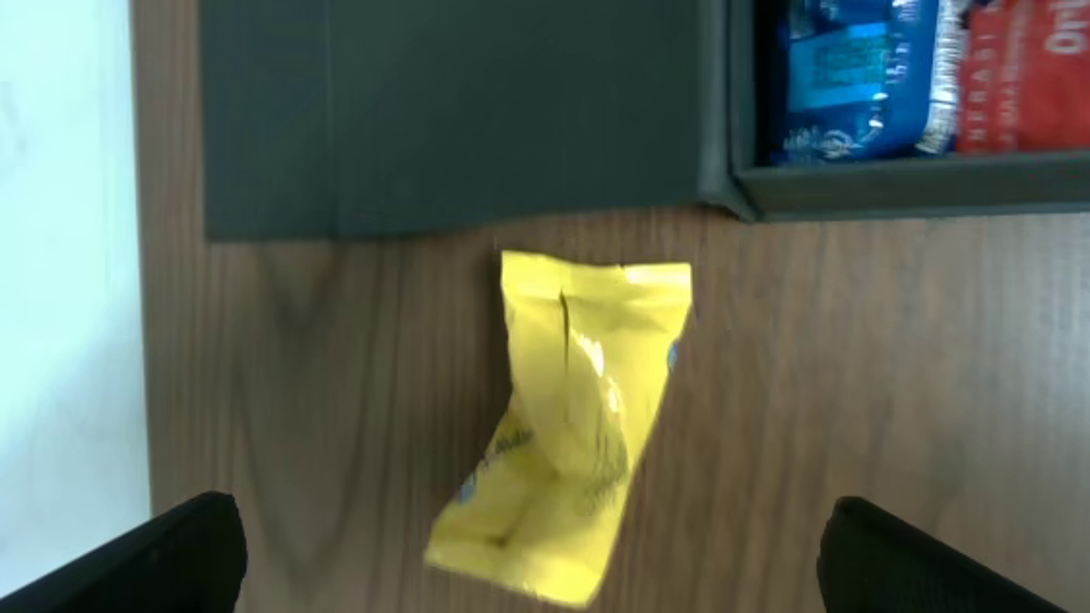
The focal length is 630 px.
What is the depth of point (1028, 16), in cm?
14.4
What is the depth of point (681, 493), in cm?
21.9
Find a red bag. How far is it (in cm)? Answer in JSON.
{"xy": [1054, 63], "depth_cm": 14.4}
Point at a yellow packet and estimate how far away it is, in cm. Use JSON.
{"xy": [524, 532], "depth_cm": 20.7}
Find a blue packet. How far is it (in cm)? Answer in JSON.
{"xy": [873, 35], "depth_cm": 14.3}
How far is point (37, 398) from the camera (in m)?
0.281
